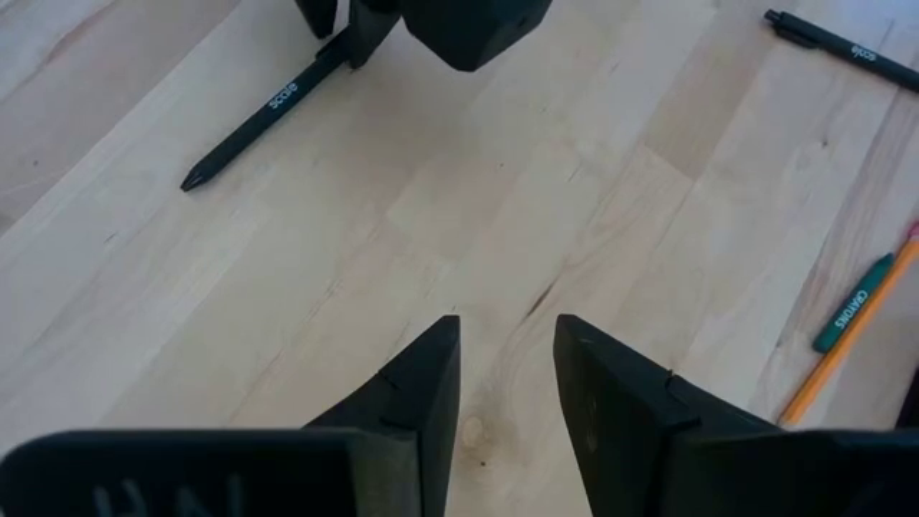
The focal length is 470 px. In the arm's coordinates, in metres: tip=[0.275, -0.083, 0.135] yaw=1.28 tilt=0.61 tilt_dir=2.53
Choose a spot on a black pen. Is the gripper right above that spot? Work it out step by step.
Black pen: at (333, 55)
Going straight down, the gripper lands at: (426, 358)
Gap right in the image: about -0.057 m
Gap up in the image: about 0.170 m
Image right, in the arm's axes = (cos(yaw), sin(yaw)) = (cos(1.28), sin(1.28)) = (0.287, 0.958)
Image up, in the arm's axes = (-sin(yaw), cos(yaw)) = (-0.958, 0.287)
Move = gap right * image right + gap up * image up = -0.057 * (0.287, 0.958) + 0.170 * (-0.958, 0.287) = (-0.179, -0.006) m
Goal = tip + move = (0.275, -0.083) + (-0.179, -0.006) = (0.096, -0.089) m
Length of the move = sqrt((-0.179)^2 + (-0.006)^2) = 0.179 m
Lined up (within 0.02 m)? 0.179 >= 0.02, so no
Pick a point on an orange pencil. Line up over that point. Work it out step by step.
Orange pencil: at (806, 395)
Going straight down, the gripper lands at: (426, 358)
Gap right in the image: about 0.230 m
Gap up in the image: about -0.023 m
Image right, in the arm's axes = (cos(yaw), sin(yaw)) = (cos(1.28), sin(1.28)) = (0.287, 0.958)
Image up, in the arm's axes = (-sin(yaw), cos(yaw)) = (-0.958, 0.287)
Move = gap right * image right + gap up * image up = 0.230 * (0.287, 0.958) + (-0.023) * (-0.958, 0.287) = (0.088, 0.214) m
Goal = tip + move = (0.275, -0.083) + (0.088, 0.214) = (0.363, 0.131) m
Length of the move = sqrt(0.088^2 + 0.214^2) = 0.231 m
Already lined up (within 0.02 m)? 0.231 >= 0.02, so no
